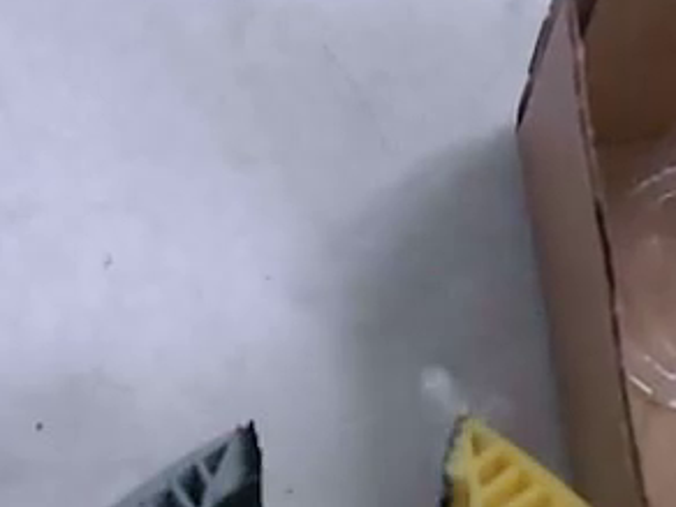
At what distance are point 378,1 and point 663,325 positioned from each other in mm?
64

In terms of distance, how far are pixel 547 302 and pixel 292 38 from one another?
0.06 meters

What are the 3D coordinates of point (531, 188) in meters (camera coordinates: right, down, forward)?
(0.028, -0.009, 0.152)

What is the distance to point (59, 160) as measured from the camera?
0.16 metres

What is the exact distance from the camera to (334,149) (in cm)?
15.7

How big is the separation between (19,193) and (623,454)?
0.10 m

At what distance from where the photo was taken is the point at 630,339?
0.15m

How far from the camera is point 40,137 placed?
0.514 ft

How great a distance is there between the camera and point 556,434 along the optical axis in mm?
150

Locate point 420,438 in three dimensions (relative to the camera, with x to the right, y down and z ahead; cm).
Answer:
(1.2, 2.6, 15.0)

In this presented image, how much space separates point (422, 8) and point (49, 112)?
0.191 feet

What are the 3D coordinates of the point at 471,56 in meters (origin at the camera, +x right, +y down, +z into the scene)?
(0.020, -0.030, 0.160)

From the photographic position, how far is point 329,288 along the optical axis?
0.15 m

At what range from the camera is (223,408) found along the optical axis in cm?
15.0

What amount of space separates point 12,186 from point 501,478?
83 millimetres

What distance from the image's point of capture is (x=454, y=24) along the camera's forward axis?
0.16 metres

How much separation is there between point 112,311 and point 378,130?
4.7cm

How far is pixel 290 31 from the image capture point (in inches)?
6.31
